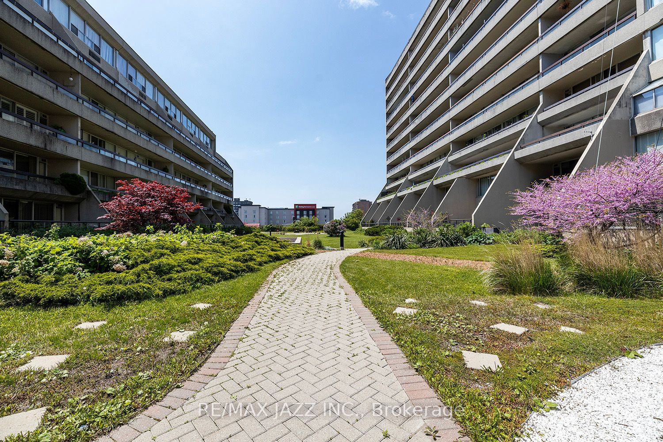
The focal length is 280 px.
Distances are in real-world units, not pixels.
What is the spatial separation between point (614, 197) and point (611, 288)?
5755mm

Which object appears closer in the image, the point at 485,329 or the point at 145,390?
the point at 145,390

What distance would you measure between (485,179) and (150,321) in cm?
3018

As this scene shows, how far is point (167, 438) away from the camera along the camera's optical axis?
2.05 metres

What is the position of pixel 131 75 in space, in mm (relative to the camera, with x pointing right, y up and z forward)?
(-18597, 13572, 26484)

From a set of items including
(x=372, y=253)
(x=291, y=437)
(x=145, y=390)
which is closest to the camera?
(x=291, y=437)

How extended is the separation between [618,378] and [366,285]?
4.82m

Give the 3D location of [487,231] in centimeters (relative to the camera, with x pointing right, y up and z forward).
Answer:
(1090, -76, 1983)

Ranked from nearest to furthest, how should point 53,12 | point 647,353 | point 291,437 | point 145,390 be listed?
1. point 291,437
2. point 145,390
3. point 647,353
4. point 53,12

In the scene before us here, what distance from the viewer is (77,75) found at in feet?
60.0

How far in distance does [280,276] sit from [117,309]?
442cm

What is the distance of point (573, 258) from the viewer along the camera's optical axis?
20.5 feet

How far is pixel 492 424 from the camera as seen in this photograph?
2.10 meters

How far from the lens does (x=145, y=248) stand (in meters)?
8.05

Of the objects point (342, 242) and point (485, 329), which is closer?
point (485, 329)

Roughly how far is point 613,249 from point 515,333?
13.1 feet

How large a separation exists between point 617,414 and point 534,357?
899 millimetres

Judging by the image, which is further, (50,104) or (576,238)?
(50,104)

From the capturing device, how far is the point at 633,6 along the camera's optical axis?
1577 centimetres

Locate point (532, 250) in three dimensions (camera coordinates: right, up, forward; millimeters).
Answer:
(4285, -636, 6062)

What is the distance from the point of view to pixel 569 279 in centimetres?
601

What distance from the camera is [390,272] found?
29.1ft

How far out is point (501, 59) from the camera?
25.0 meters
